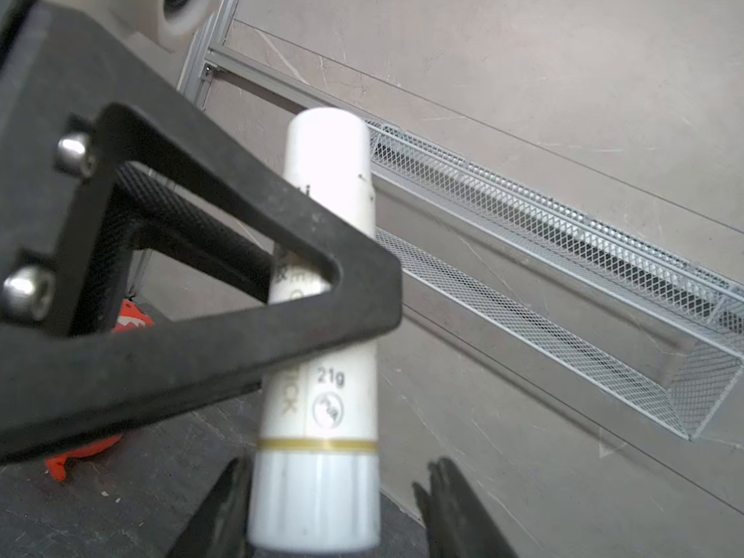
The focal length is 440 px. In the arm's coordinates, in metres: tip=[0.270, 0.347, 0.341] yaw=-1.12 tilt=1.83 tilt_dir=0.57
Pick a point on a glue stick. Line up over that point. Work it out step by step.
Glue stick: pixel (330, 150)
Where the gripper would land: (337, 476)
Gap right in the image ≈ -0.027 m
Gap up in the image ≈ 0.026 m
Image right, in the arm's axes = (cos(yaw), sin(yaw)) = (cos(-1.12), sin(-1.12)) = (0.436, -0.900)
Image up, in the arm's axes = (-sin(yaw), cos(yaw)) = (0.900, 0.436)
Move = gap right × image right + gap up × image up = -0.027 × (0.436, -0.900) + 0.026 × (0.900, 0.436) = (0.012, 0.036) m
Target = tip + move = (0.270, 0.347) + (0.012, 0.036) = (0.282, 0.383) m
Distance to move = √(0.012² + 0.036²) = 0.038 m
Already lined up (within 0.02 m)? 0.038 ≥ 0.02, so no
